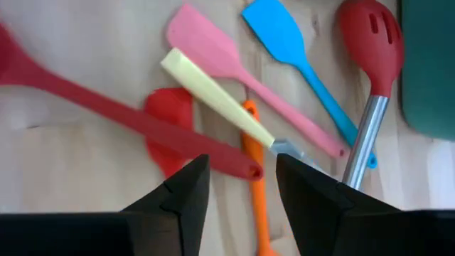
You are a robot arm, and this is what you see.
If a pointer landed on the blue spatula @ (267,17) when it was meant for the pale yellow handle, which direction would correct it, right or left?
Left.
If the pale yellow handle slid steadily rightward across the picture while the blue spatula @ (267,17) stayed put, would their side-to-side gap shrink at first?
Yes.
